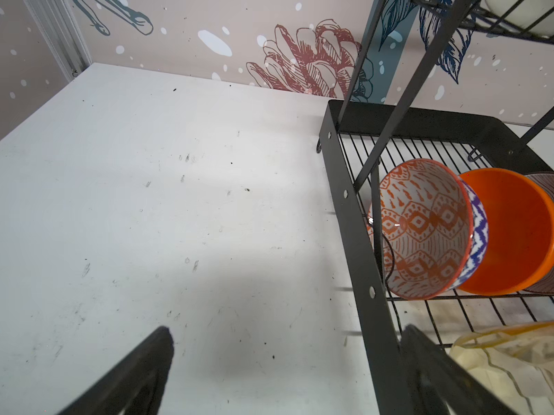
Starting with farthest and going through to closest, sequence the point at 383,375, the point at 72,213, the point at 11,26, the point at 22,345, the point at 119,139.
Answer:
the point at 11,26 → the point at 119,139 → the point at 72,213 → the point at 22,345 → the point at 383,375

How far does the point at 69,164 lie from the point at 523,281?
1.577ft

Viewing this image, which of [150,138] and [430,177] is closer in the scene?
[430,177]

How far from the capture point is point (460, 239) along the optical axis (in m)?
0.187

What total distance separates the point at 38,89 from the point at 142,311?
46.3 centimetres

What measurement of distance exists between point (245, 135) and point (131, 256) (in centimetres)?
22.2

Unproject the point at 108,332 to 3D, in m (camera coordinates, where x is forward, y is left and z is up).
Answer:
(0.201, 0.140, -0.097)

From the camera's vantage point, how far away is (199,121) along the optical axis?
379 mm

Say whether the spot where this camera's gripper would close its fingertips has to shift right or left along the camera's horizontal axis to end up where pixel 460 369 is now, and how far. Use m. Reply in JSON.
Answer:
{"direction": "right", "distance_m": 0.050}

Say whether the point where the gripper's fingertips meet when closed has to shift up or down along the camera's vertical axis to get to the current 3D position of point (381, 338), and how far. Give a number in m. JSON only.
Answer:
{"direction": "down", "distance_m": 0.033}

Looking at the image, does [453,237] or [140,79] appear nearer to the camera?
[453,237]

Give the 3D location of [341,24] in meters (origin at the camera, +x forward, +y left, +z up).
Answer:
(0.418, -0.119, 0.315)

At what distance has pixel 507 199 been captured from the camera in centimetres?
20.8

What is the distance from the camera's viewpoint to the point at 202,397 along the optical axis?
0.182m

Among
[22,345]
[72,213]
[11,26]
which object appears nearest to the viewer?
[22,345]

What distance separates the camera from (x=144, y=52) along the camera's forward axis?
1.516 feet

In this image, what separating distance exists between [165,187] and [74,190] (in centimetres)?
9.9

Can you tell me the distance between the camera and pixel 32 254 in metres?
0.231

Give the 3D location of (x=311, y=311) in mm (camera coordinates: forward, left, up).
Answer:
(226, -34, -93)

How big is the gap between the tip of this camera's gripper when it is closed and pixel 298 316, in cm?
13.6

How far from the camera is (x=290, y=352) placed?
0.670ft

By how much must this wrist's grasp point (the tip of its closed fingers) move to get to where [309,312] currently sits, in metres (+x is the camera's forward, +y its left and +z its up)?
(0.130, -0.029, -0.045)

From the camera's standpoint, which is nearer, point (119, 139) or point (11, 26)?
point (119, 139)

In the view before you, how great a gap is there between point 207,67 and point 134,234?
371mm

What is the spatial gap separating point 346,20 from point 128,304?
1.693 ft

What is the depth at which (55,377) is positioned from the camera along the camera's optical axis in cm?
18.2

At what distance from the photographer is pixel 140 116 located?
1.210ft
